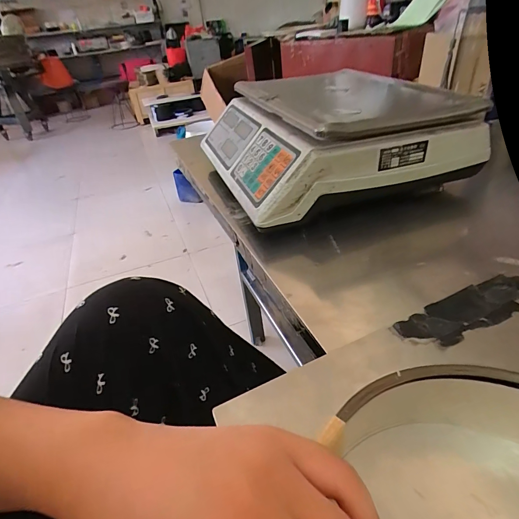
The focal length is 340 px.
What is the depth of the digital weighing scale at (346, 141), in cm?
51.7
